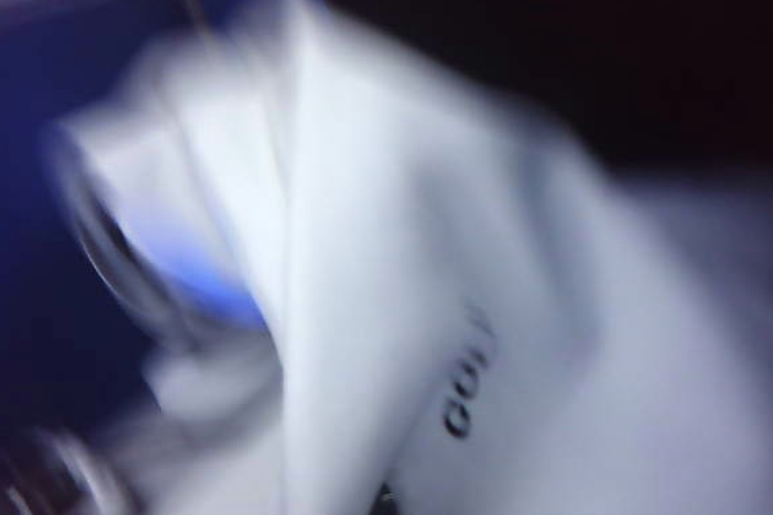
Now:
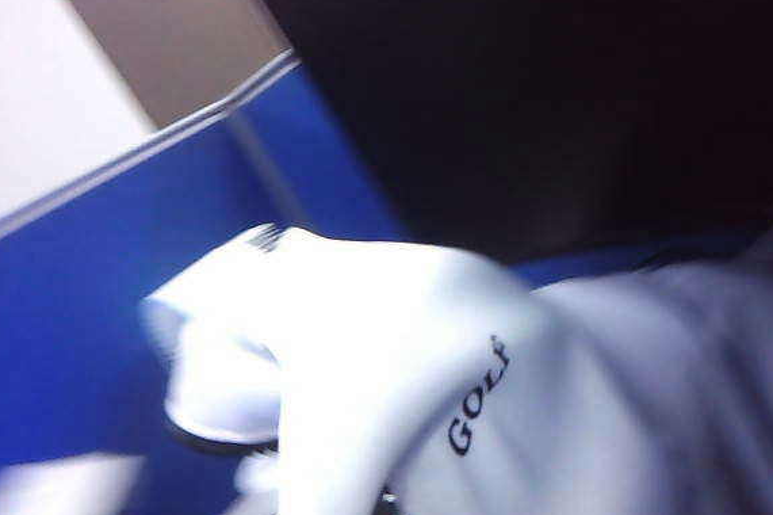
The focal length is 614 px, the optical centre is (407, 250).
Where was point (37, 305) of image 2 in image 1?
out of view
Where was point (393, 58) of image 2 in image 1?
out of view
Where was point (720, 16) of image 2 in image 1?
out of view
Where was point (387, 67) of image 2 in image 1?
out of view
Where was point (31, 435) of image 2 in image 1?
out of view
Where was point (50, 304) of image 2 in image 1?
out of view
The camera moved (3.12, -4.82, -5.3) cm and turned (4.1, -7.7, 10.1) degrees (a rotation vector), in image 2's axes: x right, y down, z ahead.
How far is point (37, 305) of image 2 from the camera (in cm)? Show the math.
In image 1: out of view, so can't triangulate
Depth ≈ 64.1 cm
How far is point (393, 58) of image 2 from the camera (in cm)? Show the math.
In image 1: out of view, so can't triangulate
Depth ≈ 44.2 cm
